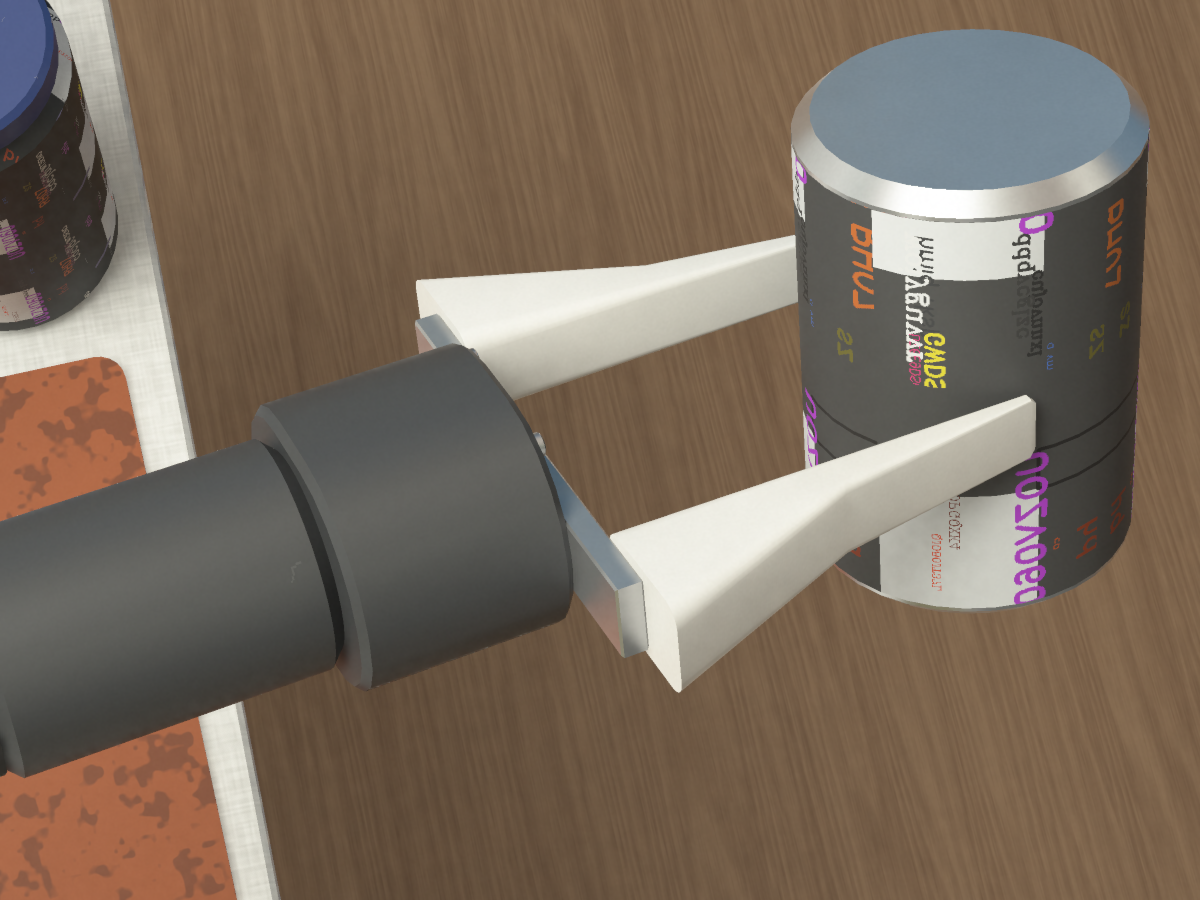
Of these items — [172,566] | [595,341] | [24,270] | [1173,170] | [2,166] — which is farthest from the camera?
[1173,170]

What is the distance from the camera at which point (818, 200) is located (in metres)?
0.56

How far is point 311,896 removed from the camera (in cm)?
172.4

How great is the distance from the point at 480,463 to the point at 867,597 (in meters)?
1.28

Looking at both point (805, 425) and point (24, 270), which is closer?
point (805, 425)

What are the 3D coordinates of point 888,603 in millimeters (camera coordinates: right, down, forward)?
(189, 101, 1803)

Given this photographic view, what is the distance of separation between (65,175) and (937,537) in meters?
0.38

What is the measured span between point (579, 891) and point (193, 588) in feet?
4.05

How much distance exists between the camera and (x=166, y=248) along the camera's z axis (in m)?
1.86

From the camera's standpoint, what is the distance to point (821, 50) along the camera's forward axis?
192.8 cm

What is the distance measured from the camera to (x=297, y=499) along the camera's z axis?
1.760ft

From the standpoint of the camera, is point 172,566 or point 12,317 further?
point 12,317

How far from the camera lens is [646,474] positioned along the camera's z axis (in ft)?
5.98

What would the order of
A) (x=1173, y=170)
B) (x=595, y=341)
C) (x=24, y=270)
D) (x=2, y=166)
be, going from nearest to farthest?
(x=595, y=341) → (x=2, y=166) → (x=24, y=270) → (x=1173, y=170)

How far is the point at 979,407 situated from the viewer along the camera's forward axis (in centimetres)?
57.0

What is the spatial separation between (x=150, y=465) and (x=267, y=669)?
0.41 m

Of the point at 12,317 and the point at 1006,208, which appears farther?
the point at 12,317

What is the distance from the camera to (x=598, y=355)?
2.007 feet

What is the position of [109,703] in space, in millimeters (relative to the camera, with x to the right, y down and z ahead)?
(-94, 49, 526)

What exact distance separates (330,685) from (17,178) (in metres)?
0.96

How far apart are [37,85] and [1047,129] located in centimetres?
36.8

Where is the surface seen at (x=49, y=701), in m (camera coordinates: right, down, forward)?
(-0.104, 0.048, 0.520)

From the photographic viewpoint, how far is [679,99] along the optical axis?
1.91 metres
